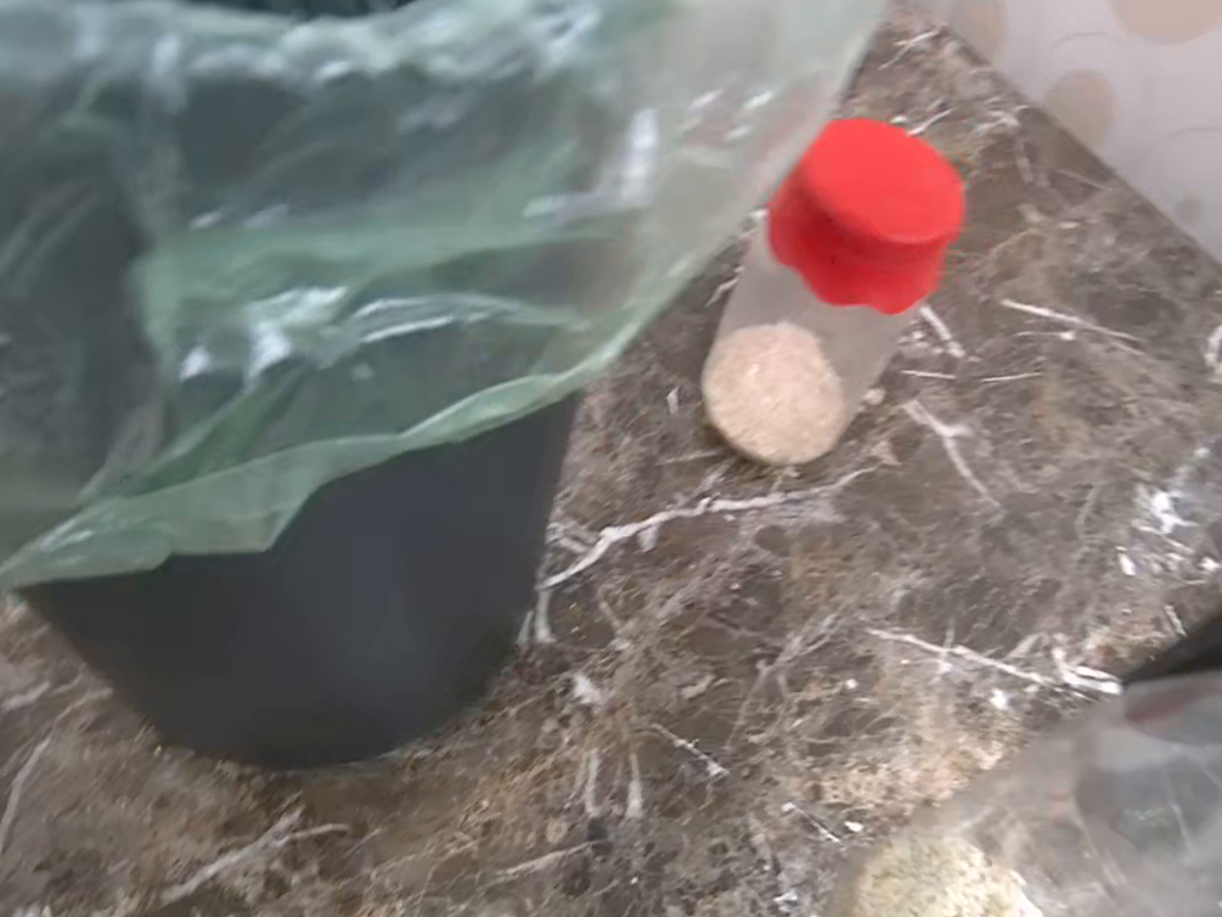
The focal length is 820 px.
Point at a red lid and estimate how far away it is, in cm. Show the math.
Location: (868, 203)
Endpoints: (816, 293), (924, 143)
Size in pixels = √((924 - 816)² + (293 - 143)²) = 185 px
Physical size ≈ 6.9 cm
Depth = focal length × physical size / size in pixels = 820 × 6.9 / 185 = 30.6 cm
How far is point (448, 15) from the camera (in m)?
0.090
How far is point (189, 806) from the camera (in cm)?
28.4
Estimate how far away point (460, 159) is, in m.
0.093
